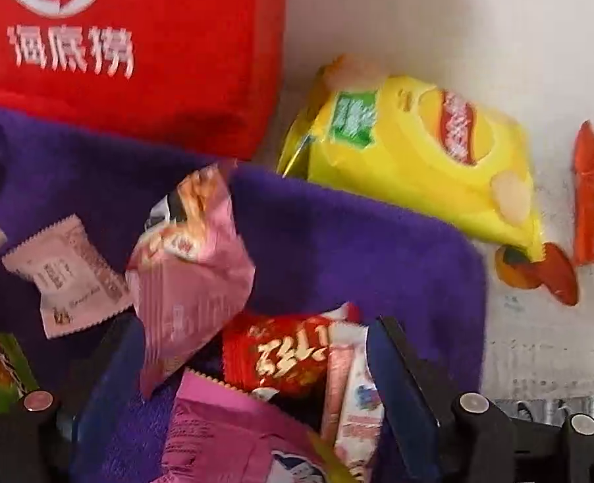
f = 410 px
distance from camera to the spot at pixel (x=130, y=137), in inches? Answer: 8.9 inches
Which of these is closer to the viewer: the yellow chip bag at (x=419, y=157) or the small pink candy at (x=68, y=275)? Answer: the small pink candy
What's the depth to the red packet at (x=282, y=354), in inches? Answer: 6.9 inches
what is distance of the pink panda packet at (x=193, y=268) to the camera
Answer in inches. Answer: 6.1 inches
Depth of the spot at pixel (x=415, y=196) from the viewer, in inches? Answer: 9.1 inches
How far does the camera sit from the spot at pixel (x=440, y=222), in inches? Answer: 8.4 inches
